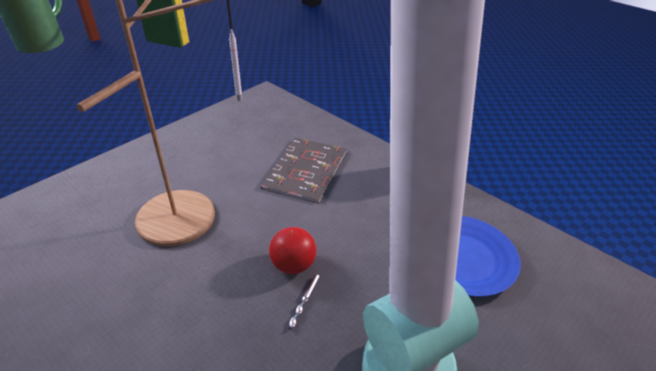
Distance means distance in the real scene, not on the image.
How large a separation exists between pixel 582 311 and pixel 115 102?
2613mm

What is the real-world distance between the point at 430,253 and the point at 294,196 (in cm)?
49.8

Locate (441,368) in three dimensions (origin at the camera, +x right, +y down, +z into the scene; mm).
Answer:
(153, 247, 631)

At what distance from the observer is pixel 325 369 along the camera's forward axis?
2.176 feet

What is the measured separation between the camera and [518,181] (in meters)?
2.210

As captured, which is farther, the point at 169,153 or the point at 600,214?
the point at 600,214

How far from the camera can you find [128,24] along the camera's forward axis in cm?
64.5

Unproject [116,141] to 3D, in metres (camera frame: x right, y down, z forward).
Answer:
(-1.080, -0.227, 2.390)

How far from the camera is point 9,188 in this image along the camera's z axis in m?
2.096

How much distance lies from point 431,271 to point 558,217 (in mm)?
1774

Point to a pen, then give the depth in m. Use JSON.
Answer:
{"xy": [235, 66], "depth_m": 0.609}

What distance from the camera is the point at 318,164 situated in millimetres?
1011

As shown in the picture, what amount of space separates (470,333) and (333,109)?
7.213 ft

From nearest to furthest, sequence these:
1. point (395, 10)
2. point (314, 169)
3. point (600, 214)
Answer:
point (395, 10), point (314, 169), point (600, 214)

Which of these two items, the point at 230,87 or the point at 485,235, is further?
the point at 230,87

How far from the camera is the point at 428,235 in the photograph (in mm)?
465

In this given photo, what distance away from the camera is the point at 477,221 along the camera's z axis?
0.877 m

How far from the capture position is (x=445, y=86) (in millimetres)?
383

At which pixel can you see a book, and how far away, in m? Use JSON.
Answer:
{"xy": [305, 170], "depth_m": 0.994}
